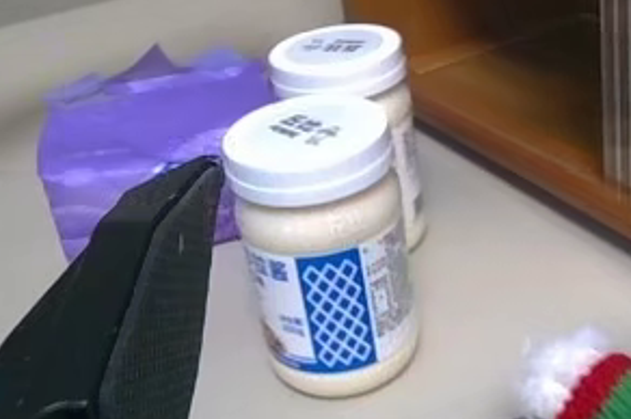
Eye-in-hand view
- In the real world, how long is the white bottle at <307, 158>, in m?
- approx. 0.106 m
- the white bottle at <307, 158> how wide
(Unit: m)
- approx. 0.052 m
